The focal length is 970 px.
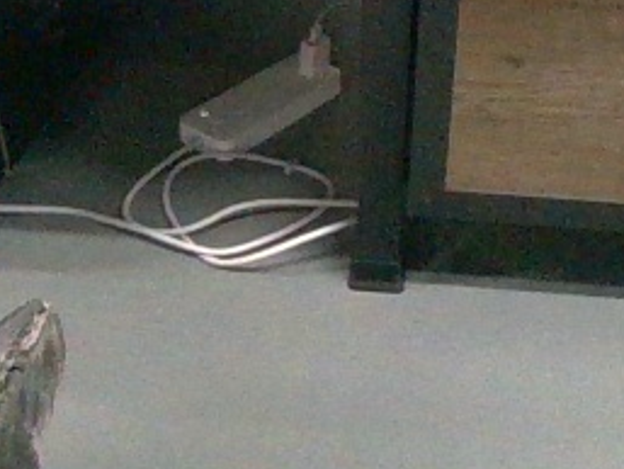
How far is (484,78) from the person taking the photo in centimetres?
76.0

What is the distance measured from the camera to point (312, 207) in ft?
3.24

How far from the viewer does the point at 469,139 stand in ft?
2.62

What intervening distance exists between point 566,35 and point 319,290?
346mm

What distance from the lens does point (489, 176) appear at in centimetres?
81.6

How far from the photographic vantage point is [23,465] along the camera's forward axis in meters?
0.09

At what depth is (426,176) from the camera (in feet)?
2.69

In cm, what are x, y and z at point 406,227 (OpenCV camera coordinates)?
(9.5, -0.8, 96.8)

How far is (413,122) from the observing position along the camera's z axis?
2.599ft

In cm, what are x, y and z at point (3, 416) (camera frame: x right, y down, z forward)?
(-2.7, 1.6, 8.9)

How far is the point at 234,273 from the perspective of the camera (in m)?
0.96

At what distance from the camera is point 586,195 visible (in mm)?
815

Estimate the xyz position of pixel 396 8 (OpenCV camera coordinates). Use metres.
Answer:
(0.066, -0.175, 0.739)
